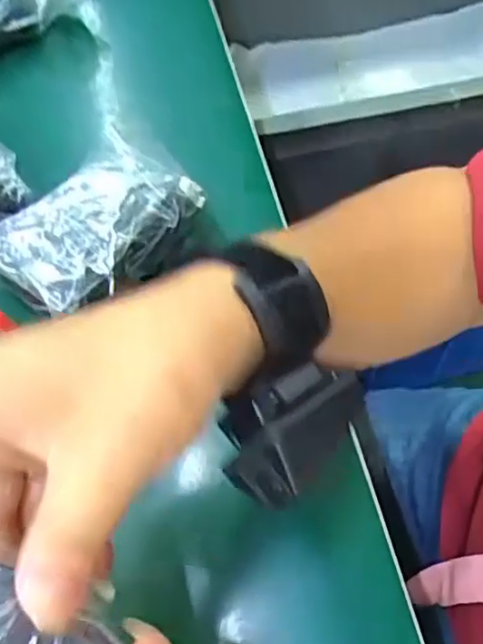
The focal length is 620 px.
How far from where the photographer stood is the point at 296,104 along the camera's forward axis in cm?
107.1

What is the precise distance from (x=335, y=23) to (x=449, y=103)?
715 millimetres

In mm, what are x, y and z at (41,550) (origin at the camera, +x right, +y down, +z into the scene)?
(-54, 65, 180)

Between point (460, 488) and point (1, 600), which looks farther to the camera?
point (460, 488)

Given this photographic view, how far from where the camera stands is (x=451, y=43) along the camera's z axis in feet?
3.16

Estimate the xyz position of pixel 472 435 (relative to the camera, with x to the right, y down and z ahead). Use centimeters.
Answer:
(18.4, 9.1, 46.2)

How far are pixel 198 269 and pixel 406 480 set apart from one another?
32.0 cm

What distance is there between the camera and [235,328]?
0.706 ft

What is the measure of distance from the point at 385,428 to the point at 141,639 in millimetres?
344

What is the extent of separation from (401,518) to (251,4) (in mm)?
928

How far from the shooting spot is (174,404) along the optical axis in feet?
0.64

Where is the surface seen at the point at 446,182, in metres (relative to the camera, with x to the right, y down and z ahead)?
(0.103, -0.066, 0.310)

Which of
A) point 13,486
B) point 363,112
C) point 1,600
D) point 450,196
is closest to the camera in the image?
point 1,600

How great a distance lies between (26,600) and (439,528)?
374 mm

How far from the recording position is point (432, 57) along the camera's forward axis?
39.55 inches

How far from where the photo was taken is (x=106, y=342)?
20.1 centimetres

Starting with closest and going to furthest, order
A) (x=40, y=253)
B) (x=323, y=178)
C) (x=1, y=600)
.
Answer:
1. (x=1, y=600)
2. (x=40, y=253)
3. (x=323, y=178)

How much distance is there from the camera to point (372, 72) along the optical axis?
102.5 centimetres

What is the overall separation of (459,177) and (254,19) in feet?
3.10

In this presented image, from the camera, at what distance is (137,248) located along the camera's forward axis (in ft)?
1.21

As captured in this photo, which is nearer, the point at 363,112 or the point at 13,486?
the point at 13,486

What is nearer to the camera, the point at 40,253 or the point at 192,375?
the point at 192,375

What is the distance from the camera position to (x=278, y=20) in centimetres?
119.6
